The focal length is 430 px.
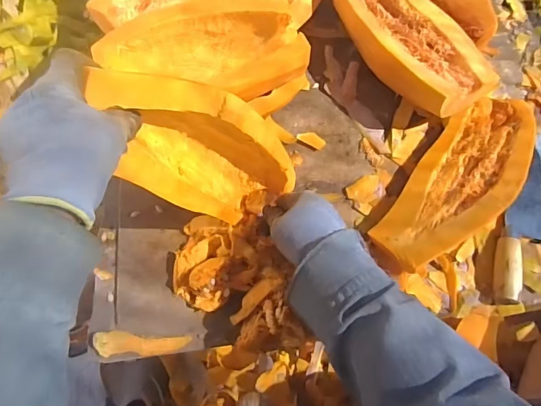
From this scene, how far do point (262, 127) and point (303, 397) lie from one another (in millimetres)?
367

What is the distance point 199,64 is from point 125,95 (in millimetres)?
204

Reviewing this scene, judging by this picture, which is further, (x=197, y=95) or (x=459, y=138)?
(x=459, y=138)

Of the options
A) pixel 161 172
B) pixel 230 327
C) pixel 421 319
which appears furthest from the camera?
pixel 230 327

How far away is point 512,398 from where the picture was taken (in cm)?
30.5

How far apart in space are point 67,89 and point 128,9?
33.1cm

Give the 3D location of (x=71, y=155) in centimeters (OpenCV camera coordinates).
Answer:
(-13.8, -3.3, 29.4)

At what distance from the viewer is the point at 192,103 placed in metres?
0.389

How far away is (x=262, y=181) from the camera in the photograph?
550 millimetres

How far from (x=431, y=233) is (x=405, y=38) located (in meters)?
0.284

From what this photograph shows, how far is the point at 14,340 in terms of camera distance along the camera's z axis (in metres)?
0.247

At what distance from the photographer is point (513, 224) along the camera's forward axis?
0.568m

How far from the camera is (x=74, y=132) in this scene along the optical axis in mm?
295

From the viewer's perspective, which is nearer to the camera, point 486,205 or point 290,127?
point 486,205

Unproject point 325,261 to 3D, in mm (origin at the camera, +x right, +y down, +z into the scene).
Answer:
(51, 54, 399)

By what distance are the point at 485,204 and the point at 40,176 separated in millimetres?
462

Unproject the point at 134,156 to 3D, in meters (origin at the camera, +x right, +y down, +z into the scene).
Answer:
(-0.120, -0.041, 0.376)

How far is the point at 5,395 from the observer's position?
238mm

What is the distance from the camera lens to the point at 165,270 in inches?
20.29

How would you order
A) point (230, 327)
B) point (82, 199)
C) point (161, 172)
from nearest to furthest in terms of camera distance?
point (82, 199), point (161, 172), point (230, 327)

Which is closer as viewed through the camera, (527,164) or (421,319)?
(421,319)

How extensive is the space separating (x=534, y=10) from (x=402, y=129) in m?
0.742

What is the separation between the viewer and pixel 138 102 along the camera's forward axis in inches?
13.86
